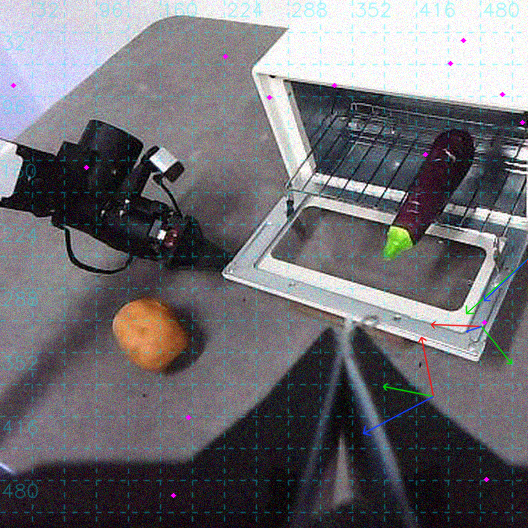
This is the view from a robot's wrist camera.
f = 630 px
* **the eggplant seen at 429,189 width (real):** 40 mm
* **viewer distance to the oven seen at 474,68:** 577 mm
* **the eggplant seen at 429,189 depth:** 615 mm
